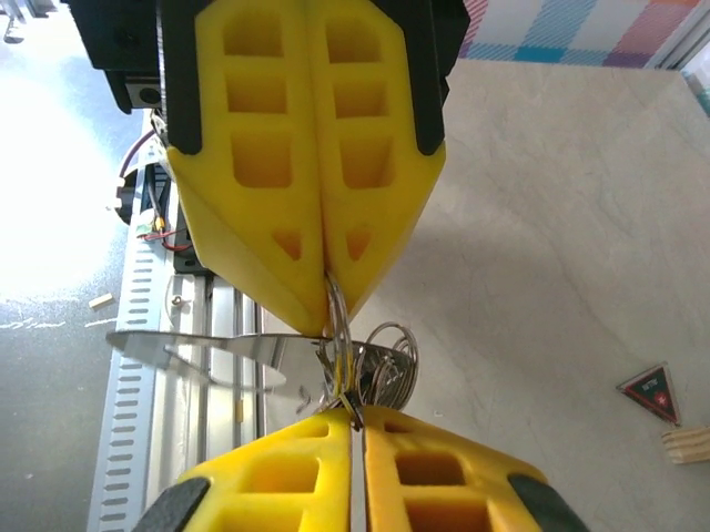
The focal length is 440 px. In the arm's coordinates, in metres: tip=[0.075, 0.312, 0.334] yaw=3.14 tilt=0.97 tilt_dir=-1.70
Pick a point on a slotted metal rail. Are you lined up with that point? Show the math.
Slotted metal rail: at (128, 443)
Where the gripper would land if it went straight down: (288, 488)
Offset right in the image ≈ -0.139 m
Offset up in the image ≈ 0.035 m
Image right, in the arm's axes = (cos(yaw), sin(yaw)) = (cos(3.14), sin(3.14)) = (-1.000, 0.002)
Image up, in the arm's axes = (-sin(yaw), cos(yaw)) = (-0.002, -1.000)
Move = offset right · image right + offset up · image up = -0.139 · (-1.000, 0.002) + 0.035 · (-0.002, -1.000) = (0.139, -0.035) m
Target = tip + move = (0.075, 0.312) + (0.139, -0.035) = (0.214, 0.277) m
Distance to move = √(0.139² + (-0.035)²) = 0.143 m
Lined up (within 0.02 m)? 0.143 ≥ 0.02, so no
